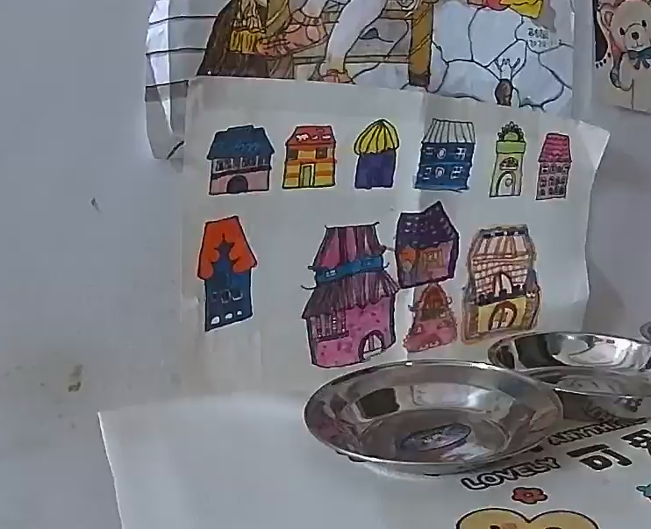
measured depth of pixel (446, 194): 544 mm
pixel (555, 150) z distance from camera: 577 mm
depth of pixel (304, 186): 498 mm
